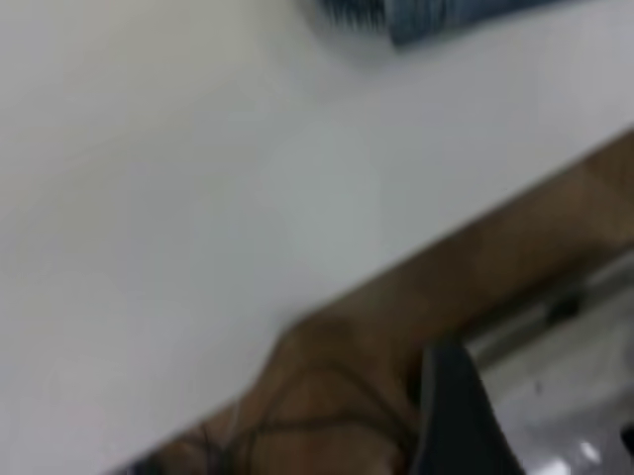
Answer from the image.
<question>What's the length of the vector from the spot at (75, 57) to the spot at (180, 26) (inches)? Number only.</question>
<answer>2.8</answer>
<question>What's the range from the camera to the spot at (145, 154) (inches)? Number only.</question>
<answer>15.7</answer>
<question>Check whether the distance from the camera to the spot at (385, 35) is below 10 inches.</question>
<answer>nope</answer>
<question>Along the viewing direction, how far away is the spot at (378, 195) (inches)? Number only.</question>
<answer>15.6</answer>
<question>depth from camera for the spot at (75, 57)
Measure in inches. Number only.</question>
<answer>15.8</answer>
